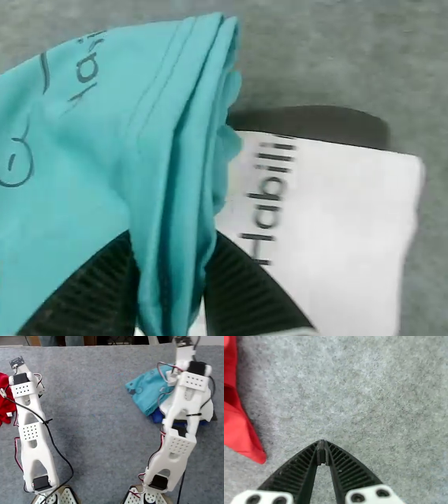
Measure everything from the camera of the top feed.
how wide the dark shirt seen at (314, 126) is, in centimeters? about 2.3 centimeters
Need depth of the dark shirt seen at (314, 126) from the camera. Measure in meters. about 0.237 meters
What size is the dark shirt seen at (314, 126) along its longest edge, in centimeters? about 10.7 centimeters
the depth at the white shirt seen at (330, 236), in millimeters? about 238 millimeters
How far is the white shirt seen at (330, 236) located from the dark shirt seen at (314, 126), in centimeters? about 7.4 centimeters
